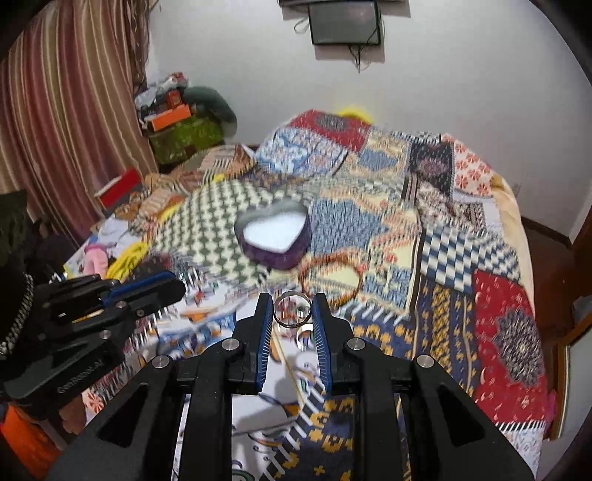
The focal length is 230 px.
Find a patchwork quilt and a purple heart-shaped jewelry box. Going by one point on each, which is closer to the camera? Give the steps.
Patchwork quilt: at (418, 216), depth ≈ 29.3 cm
Purple heart-shaped jewelry box: at (282, 261), depth ≈ 26.2 cm
Depths: 26.2 < 29.3
Closer: purple heart-shaped jewelry box
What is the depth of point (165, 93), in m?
1.137
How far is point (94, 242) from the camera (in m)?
0.681
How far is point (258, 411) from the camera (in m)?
0.127
